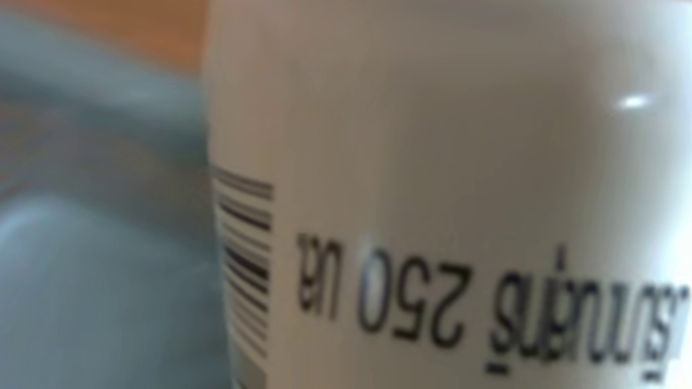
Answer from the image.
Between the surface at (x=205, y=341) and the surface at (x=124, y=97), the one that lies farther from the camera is the surface at (x=205, y=341).
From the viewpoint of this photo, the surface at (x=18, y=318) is 42.3 cm away.
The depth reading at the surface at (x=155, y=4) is 50.7 cm.
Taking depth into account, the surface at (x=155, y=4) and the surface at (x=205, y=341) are 28.3 cm apart.
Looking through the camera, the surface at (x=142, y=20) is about 50.3 cm away.
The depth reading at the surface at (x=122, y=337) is 42.4 cm.
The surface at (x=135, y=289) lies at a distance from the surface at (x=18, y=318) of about 8.0 cm.
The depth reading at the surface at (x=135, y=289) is 43.0 cm.
